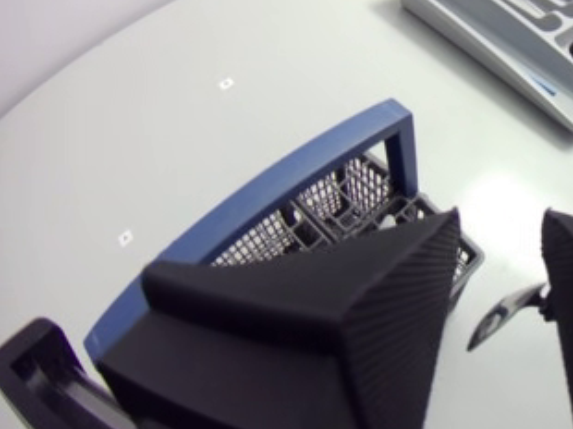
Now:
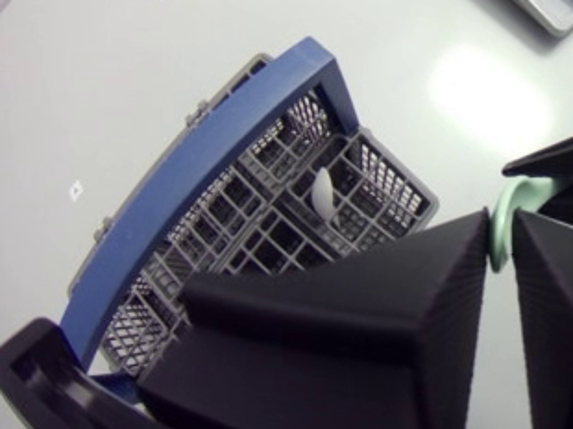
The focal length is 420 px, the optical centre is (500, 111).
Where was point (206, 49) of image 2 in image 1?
[264, 136]
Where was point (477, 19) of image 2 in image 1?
[506, 122]
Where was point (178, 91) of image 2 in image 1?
[236, 169]
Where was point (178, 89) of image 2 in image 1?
[236, 167]
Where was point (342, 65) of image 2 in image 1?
hidden
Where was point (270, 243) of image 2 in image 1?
hidden
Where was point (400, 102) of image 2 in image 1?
[440, 191]
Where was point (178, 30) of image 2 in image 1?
[237, 118]
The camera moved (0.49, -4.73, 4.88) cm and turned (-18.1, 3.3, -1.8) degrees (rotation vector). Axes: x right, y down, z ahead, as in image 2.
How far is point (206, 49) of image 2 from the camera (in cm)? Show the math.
Same point in image 1: (264, 136)
Lens distortion: too large to triangulate
Depth by eye: about 33.7 cm
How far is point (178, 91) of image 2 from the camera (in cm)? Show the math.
Same point in image 1: (236, 169)
Lens distortion: too large to triangulate
Depth by eye: about 31.3 cm
